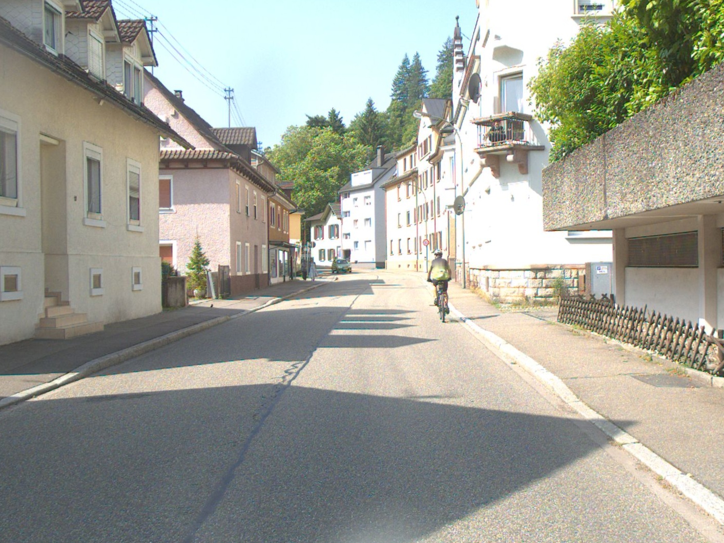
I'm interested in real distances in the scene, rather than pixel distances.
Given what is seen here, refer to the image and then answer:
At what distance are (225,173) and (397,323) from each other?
57.3 ft

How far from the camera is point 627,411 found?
26.9 feet

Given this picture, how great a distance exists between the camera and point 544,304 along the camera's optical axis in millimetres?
25672

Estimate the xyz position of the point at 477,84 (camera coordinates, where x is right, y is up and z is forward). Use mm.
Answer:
(4592, 7069, 32472)

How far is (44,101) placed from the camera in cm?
1713

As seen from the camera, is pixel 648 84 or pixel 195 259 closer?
pixel 648 84

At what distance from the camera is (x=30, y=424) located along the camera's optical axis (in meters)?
9.07

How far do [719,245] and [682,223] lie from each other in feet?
5.19

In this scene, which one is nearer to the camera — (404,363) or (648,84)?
(648,84)

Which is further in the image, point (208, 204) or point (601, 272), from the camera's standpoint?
point (208, 204)

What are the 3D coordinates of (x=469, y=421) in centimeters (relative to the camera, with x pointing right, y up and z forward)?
(104, -139, 801)

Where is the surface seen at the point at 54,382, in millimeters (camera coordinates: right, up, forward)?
(-4455, -1541, 12286)

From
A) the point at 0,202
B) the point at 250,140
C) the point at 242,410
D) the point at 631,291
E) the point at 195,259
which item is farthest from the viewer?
the point at 250,140

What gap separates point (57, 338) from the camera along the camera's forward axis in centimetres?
1658

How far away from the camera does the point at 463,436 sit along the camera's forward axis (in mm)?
7315

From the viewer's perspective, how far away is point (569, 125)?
15399mm

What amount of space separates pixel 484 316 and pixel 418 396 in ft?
42.2

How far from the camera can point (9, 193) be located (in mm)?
15998

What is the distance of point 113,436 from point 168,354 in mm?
8403

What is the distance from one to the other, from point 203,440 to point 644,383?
17.0ft

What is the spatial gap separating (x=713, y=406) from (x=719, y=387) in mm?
1087

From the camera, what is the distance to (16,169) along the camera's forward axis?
1601cm

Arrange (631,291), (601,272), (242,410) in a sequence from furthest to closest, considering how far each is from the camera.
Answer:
(601,272)
(631,291)
(242,410)
